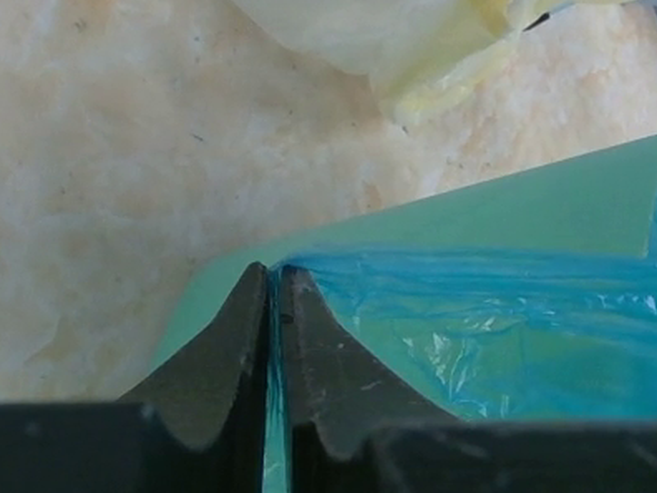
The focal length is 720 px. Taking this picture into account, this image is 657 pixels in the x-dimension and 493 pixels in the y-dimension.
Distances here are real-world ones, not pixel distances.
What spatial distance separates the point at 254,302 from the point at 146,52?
28.7 centimetres

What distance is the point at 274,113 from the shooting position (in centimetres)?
41.8

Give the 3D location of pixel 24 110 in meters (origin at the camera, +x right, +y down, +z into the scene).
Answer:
(-0.146, -0.065, 0.328)

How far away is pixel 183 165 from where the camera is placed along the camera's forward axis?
379 mm

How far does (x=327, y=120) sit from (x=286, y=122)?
3.2cm

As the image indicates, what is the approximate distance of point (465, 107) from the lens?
0.52 metres

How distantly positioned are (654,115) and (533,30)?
0.18 metres

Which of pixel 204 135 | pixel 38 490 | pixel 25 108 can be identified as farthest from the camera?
pixel 204 135

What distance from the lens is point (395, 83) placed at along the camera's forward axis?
352 mm

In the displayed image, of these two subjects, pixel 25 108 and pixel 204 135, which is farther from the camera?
pixel 204 135

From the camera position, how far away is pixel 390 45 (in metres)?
0.34

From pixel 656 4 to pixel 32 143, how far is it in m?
0.57

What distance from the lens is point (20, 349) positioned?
1.051 feet

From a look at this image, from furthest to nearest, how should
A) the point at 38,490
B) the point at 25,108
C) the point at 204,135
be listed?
the point at 204,135 → the point at 25,108 → the point at 38,490

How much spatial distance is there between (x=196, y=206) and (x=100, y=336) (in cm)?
8.5

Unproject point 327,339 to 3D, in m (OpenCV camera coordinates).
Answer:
(0.000, 0.013, 0.103)

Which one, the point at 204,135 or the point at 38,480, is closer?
the point at 38,480

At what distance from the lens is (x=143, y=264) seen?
0.36 m

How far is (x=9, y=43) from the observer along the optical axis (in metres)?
0.33

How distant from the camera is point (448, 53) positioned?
31.6 centimetres

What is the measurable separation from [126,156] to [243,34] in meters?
0.11

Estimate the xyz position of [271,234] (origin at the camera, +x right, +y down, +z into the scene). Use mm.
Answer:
(-34, -7, 410)
